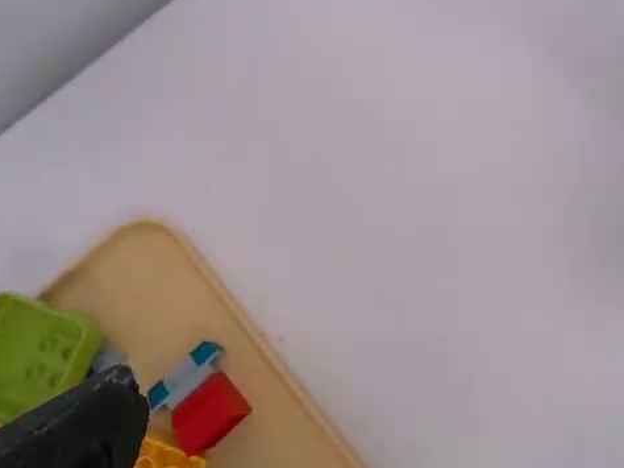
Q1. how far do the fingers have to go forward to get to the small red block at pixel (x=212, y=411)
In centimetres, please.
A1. 13.5

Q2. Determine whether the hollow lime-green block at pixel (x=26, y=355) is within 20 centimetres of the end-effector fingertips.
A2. No

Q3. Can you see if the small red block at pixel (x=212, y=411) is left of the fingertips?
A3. Yes

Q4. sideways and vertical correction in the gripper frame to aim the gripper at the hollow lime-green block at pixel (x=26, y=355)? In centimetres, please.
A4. 21.4 to the left; 13.9 down

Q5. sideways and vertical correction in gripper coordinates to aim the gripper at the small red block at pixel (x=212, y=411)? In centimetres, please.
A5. 9.6 to the left; 15.3 down

